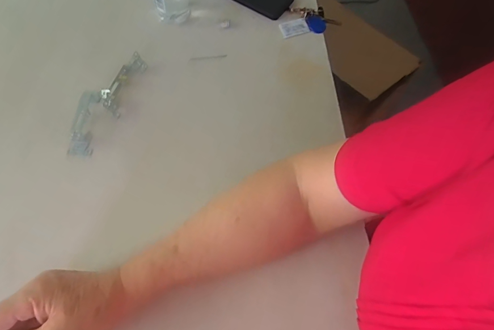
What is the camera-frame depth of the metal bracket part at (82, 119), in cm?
43.9
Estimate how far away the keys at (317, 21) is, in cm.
57.0
